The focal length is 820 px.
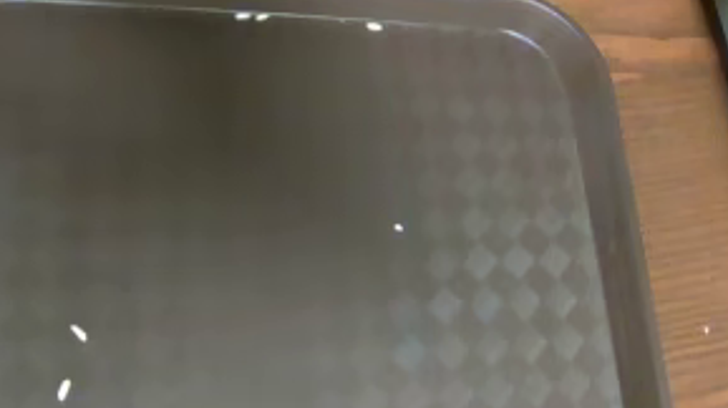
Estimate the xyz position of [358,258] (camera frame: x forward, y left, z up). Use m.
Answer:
(0.330, 0.002, -0.022)

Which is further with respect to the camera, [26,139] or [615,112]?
[615,112]

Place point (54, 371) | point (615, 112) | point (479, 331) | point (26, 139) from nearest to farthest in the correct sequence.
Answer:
point (54, 371)
point (26, 139)
point (479, 331)
point (615, 112)

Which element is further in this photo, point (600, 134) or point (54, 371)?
point (600, 134)

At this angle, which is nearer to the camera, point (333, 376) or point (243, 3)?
point (333, 376)

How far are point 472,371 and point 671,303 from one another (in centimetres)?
10.5

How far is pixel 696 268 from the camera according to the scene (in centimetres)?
37.6

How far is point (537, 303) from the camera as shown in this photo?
1.132 ft

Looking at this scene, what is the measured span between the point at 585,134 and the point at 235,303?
0.178m

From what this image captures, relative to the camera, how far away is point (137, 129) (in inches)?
12.66

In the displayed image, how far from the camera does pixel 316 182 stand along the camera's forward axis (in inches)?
13.17

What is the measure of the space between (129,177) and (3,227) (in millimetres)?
47

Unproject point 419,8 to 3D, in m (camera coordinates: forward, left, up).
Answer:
(0.370, -0.025, 0.089)

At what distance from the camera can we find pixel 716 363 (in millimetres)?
363

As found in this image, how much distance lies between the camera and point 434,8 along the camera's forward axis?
0.371 meters

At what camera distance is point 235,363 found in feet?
1.001

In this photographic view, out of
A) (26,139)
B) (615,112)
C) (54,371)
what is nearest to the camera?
(54,371)

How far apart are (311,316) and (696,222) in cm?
19.3

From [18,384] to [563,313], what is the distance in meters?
0.212

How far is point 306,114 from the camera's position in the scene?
34.2cm

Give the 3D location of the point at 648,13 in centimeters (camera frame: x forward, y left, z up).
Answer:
(41.4, -14.7, 9.8)

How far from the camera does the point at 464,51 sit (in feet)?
1.222

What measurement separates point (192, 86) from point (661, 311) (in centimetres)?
22.6
